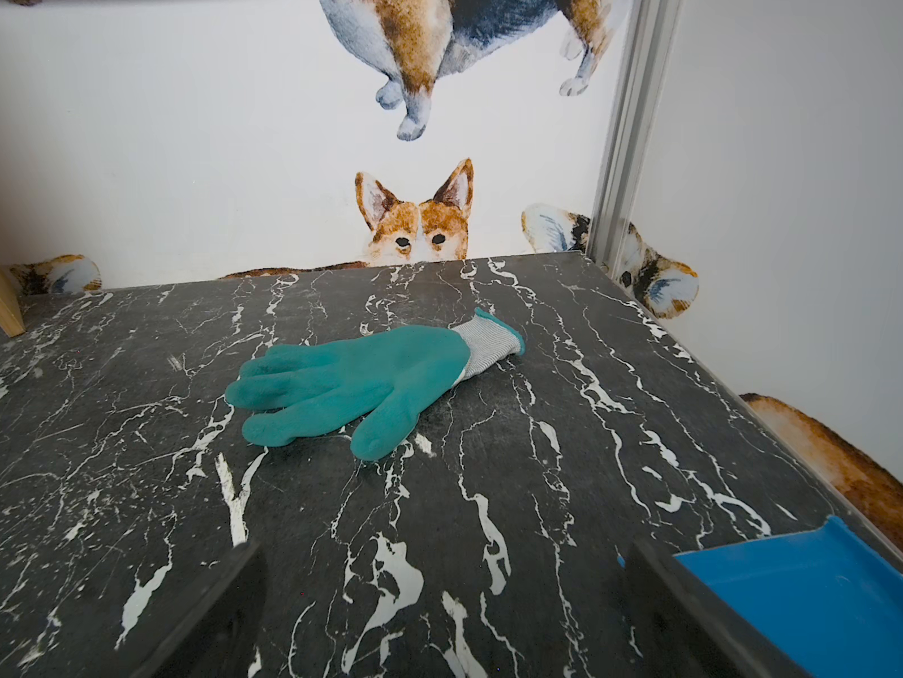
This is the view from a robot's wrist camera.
### Which piece, left or right, would the dustpan land in if the picture were sliced top to bottom at a point between the glove and the dustpan?
Right.

### If the frame were rotated by two half-turns, where would the glove sit relative to the dustpan, right or left?
Left.

### If you convert top-origin pixel y to y-up coordinates using y' = height - y, which has the larger y', the glove or the dustpan?
The glove.

